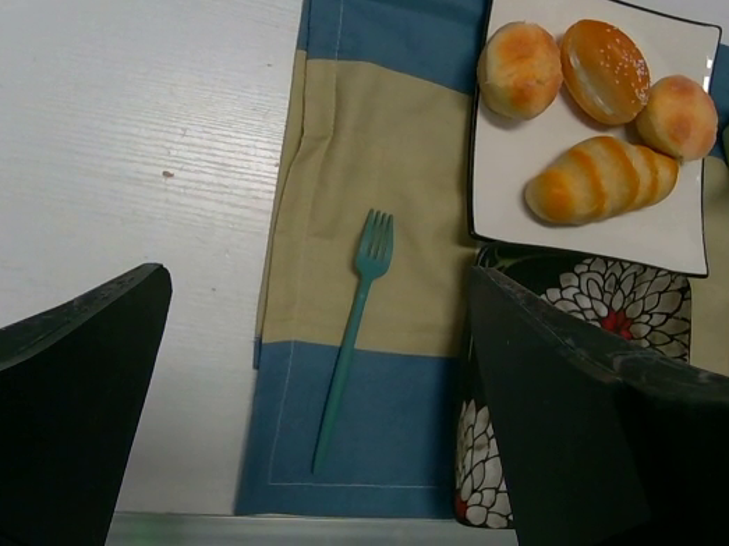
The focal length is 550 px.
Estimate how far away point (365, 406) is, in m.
0.37
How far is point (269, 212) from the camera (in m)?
0.37
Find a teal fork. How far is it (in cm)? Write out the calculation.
Position in the image: (347, 346)
Edges: (312, 471), (385, 214)
Span in pixels = sqrt((385 - 312)^2 + (471 - 214)^2) = 267 px
Real span: about 17.8 cm
Depth = focal length * real span / span in pixels = 550 * 17.8 / 267 = 36.7 cm
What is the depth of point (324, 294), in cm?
36.8
